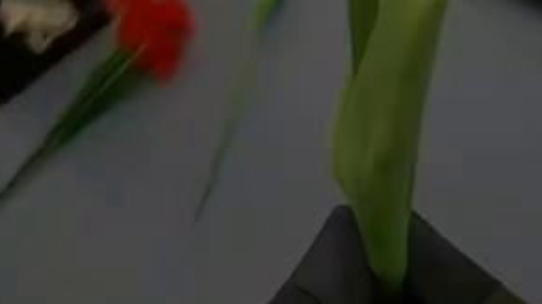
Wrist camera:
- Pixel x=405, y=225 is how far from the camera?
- That's 0.086 meters.
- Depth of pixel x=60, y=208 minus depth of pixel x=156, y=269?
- Estimated 0.072 meters.
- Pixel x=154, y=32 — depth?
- 0.571 meters or so.
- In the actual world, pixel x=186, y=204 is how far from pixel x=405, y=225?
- About 0.403 meters.
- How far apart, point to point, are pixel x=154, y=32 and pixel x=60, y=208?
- Looks like 0.180 meters.
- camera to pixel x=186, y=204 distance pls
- 0.479 meters.
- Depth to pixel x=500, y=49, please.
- Looks like 0.451 meters.
